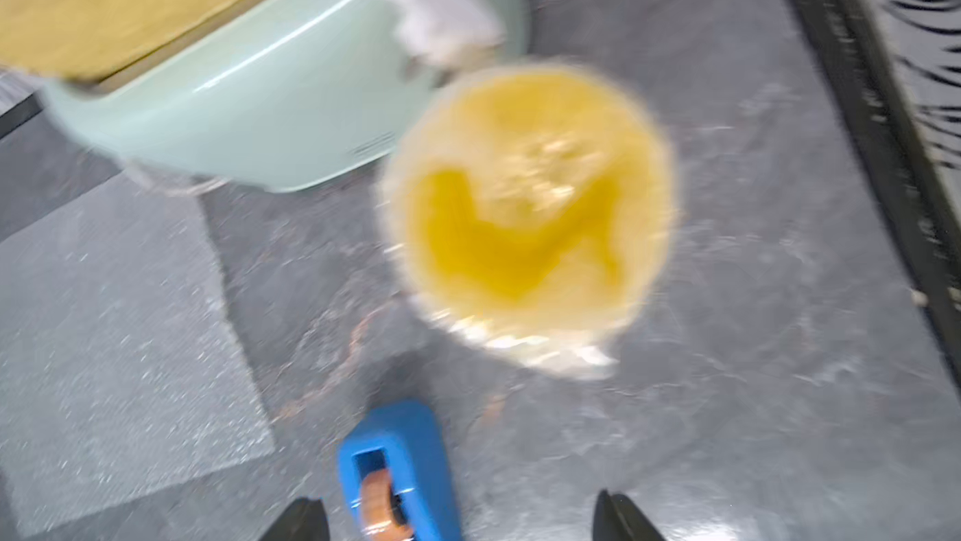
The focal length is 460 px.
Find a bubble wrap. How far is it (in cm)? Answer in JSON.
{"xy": [117, 375], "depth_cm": 41.4}
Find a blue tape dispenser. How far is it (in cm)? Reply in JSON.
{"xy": [396, 478], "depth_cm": 29.2}
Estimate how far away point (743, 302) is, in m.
0.284
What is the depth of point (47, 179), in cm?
43.9
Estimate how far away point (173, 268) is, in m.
0.397
